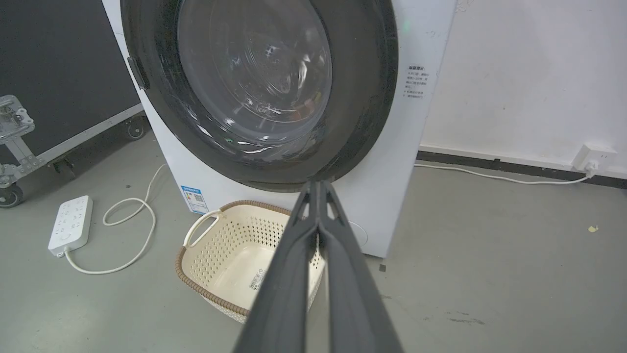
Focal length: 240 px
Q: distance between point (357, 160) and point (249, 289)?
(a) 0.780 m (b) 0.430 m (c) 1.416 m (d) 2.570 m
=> b
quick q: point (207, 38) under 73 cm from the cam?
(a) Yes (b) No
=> a
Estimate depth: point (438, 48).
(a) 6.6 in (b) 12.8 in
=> b
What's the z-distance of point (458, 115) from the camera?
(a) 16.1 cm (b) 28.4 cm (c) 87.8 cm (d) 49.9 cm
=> c
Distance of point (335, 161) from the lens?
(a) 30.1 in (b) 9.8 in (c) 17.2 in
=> c
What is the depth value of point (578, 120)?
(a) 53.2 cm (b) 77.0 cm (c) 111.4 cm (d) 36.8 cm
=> b
